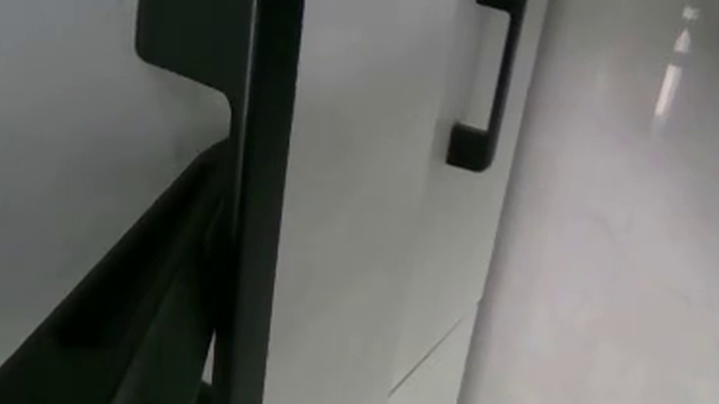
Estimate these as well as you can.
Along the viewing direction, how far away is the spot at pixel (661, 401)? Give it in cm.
50.4cm
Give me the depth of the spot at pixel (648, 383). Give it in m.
0.508m
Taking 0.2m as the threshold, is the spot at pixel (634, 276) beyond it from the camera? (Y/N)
Y
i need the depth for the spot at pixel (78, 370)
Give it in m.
0.082m
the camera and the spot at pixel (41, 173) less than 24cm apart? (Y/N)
Y
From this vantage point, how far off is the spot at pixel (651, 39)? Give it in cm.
43.8cm
